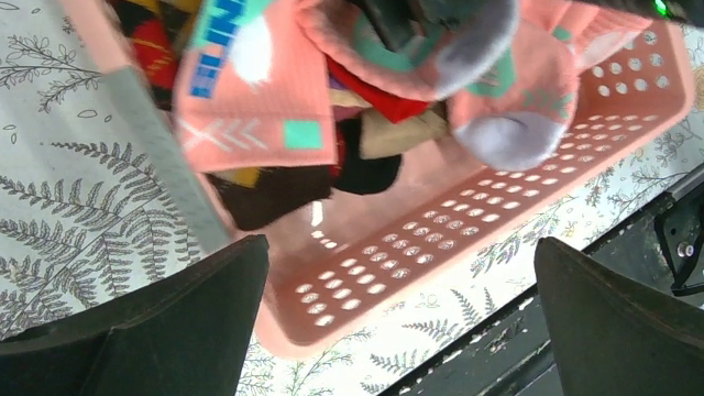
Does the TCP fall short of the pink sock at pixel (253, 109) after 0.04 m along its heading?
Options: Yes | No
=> Yes
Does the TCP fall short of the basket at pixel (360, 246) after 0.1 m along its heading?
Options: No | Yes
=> No
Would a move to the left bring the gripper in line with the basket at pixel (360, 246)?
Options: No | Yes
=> Yes
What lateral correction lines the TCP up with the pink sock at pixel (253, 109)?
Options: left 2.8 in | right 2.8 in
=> left 2.8 in
